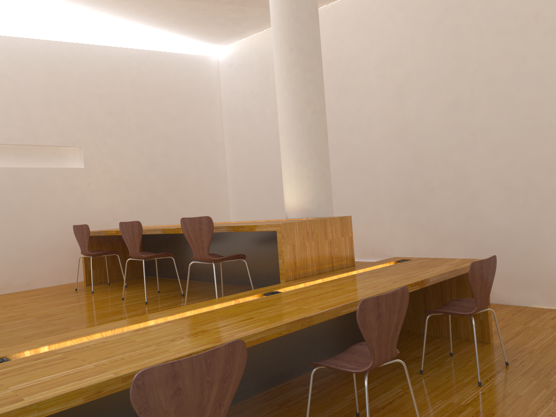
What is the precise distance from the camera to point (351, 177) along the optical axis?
5813mm

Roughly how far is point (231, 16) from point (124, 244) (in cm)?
315

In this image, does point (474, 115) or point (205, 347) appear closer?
point (205, 347)

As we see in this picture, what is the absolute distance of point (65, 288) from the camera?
535 cm

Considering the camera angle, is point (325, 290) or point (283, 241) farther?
point (283, 241)

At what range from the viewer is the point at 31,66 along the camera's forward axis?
18.2 feet

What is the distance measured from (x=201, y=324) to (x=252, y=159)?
5107 mm

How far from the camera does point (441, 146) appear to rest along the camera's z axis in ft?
16.3

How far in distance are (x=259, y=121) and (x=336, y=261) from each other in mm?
3834

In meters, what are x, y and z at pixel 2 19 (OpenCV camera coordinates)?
(-3.13, -2.15, 5.48)

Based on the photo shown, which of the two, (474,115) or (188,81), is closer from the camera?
(474,115)

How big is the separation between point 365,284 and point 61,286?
4.02 meters

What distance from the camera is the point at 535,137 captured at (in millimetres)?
4341

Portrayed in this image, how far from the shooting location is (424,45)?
5052mm

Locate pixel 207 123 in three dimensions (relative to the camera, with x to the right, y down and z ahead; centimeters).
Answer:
(-106, -129, 729)

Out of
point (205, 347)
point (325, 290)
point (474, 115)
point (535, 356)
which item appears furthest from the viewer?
point (474, 115)

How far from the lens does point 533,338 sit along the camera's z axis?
11.5ft

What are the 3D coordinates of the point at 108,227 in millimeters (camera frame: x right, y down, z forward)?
(-2151, 237, 6105)

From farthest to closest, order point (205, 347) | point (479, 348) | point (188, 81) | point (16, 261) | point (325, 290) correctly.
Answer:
1. point (188, 81)
2. point (16, 261)
3. point (479, 348)
4. point (325, 290)
5. point (205, 347)

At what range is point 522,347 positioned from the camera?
332cm

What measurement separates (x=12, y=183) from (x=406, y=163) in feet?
14.3

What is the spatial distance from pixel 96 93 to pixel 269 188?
102 inches

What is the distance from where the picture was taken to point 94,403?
2155 mm
